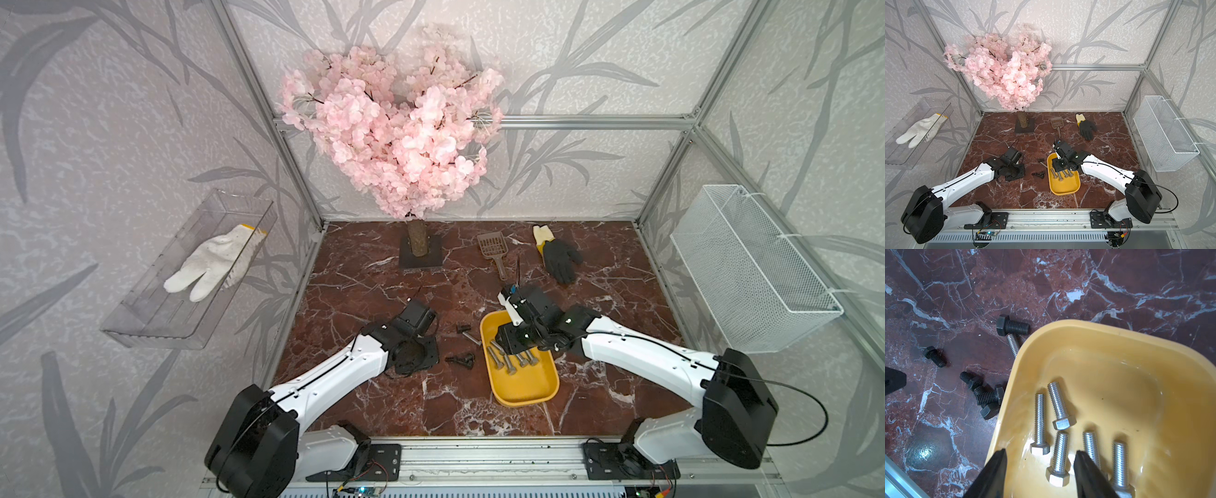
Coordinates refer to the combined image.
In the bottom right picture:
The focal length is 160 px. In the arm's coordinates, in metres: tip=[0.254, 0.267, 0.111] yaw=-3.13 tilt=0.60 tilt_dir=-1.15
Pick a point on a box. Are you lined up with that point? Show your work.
Box: at (1183, 371)
Going straight down, the gripper lands at: (1058, 424)
Gap right in the picture ≈ 0.105 m
Gap up in the picture ≈ 0.051 m
Picture right, in the arm's axes = (cos(yaw), sin(yaw)) = (cos(-3.13), sin(-3.13)) = (-1.000, -0.012)
Picture up, in the arm's axes = (-sin(yaw), cos(yaw)) = (0.012, -1.000)
Move = gap right × picture right + gap up × picture up = 0.105 × (-1.000, -0.012) + 0.051 × (0.012, -1.000) = (-0.104, -0.052) m
New position = tip + move = (0.254, 0.267) + (-0.104, -0.052) = (0.150, 0.215) m
Distance to move = √((-0.104)² + (-0.052)²) = 0.116 m
Lined up (within 0.02 m)? 0.116 ≥ 0.02, so no
